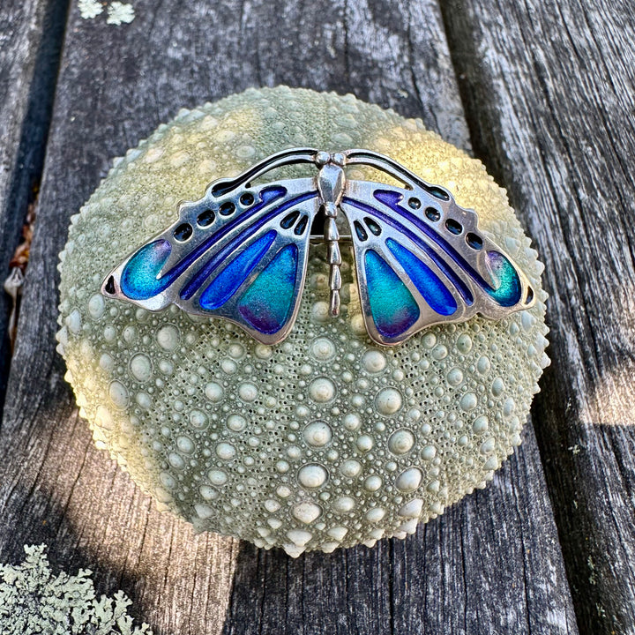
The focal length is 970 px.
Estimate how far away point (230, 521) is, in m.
0.115
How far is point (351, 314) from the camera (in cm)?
10.9
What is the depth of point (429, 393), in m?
0.110
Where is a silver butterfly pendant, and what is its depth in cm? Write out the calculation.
Position in the image: (274, 243)
Edge pixels: (130, 254), (525, 275)
Size in pixels = √((525 - 130)² + (275 - 254)²) = 396 px
Real size ≈ 4.4 cm
Depth = focal length · real size / size in pixels = 970 · 4.4 / 396 = 10.8 cm
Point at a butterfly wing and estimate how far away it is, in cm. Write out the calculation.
Position in the image: (229, 257)
Edge pixels: (106, 295), (310, 226)
Size in pixels = √((310 - 106)² + (295 - 226)²) = 215 px
Real size ≈ 2.4 cm
Depth = focal length · real size / size in pixels = 970 · 2.4 / 215 = 10.8 cm
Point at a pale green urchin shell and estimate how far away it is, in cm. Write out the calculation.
Position in the image: (312, 387)
Edge pixels: (79, 214), (489, 479)
Size in pixels = √((489 - 79)² + (479 - 214)²) = 488 px
Real size ≈ 5.7 cm
Depth = focal length · real size / size in pixels = 970 · 5.7 / 488 = 11.3 cm
